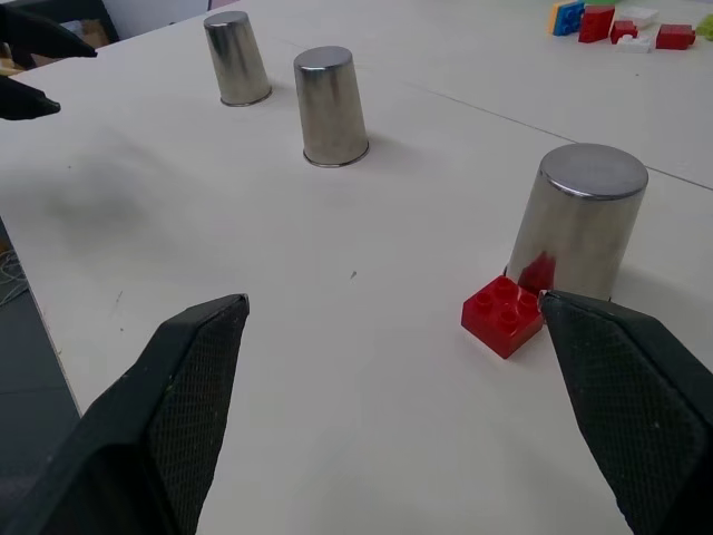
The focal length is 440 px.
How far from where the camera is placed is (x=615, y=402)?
74mm

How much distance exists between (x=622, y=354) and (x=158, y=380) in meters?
0.07

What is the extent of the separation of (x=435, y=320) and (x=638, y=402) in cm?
16.7

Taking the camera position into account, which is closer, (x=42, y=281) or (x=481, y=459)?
(x=481, y=459)

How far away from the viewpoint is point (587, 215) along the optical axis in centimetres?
18.8

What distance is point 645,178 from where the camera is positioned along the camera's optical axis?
7.28 inches

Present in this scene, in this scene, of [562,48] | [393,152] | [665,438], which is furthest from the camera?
[562,48]

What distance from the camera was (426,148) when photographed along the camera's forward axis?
1.187 feet

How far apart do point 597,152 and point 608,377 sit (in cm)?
16.0

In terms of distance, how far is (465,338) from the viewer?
0.23m

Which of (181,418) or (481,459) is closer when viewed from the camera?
(181,418)

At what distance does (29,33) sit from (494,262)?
0.36 meters

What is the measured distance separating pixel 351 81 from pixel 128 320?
0.734 feet

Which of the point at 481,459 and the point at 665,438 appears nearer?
the point at 665,438

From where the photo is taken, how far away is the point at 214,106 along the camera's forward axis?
0.47 meters

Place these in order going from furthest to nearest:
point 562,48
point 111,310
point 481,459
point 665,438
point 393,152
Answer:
1. point 562,48
2. point 393,152
3. point 111,310
4. point 481,459
5. point 665,438

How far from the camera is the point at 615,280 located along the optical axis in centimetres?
23.9

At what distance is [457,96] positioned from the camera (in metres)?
0.42

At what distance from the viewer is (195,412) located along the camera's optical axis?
70mm

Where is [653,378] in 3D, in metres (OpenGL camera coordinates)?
(0.045, -0.017, -0.065)

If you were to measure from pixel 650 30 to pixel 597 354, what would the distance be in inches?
22.38

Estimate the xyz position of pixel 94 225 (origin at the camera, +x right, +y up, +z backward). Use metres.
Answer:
(-0.198, 0.033, -0.338)

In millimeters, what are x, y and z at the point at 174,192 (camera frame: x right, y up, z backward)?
(-144, 62, -358)
